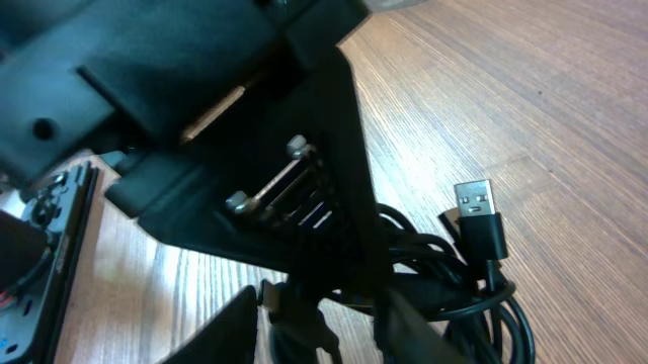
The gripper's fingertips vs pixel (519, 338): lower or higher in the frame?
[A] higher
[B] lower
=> A
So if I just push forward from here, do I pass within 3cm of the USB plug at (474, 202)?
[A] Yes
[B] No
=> B
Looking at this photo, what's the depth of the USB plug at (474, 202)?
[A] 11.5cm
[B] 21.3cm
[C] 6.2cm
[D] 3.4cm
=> A
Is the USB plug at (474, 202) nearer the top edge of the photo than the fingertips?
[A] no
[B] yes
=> B
